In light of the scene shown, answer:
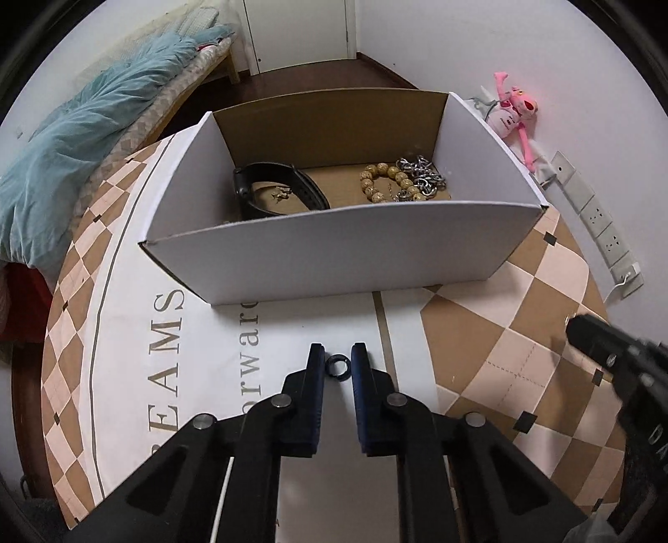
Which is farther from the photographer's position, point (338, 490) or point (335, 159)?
point (335, 159)

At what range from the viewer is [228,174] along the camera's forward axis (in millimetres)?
169

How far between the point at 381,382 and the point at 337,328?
5.3 cm

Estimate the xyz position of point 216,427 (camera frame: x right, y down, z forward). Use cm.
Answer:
(-3.6, 4.3, 6.3)

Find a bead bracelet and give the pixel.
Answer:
[384,184]

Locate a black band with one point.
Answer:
(275, 196)

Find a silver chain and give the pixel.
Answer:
(422, 176)

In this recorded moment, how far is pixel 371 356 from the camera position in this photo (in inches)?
5.13

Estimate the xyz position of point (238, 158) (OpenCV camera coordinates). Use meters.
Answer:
(-0.077, -0.100, 0.176)

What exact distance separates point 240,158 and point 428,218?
16.1 centimetres

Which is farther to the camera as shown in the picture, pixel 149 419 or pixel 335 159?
pixel 335 159

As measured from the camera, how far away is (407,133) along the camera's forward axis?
169 mm

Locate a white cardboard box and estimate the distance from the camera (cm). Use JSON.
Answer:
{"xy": [334, 251], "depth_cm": 10.4}

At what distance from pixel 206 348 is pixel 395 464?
0.124 m

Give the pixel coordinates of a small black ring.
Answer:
(338, 369)

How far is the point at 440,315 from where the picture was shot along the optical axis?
0.451ft

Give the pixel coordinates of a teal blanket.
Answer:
(83, 146)

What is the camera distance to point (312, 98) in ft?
0.465

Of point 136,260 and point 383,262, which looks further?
point 136,260

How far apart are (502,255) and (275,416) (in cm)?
13.1

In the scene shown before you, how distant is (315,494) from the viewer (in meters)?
0.097

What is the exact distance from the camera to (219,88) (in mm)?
1524

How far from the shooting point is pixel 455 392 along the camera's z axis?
11.7cm
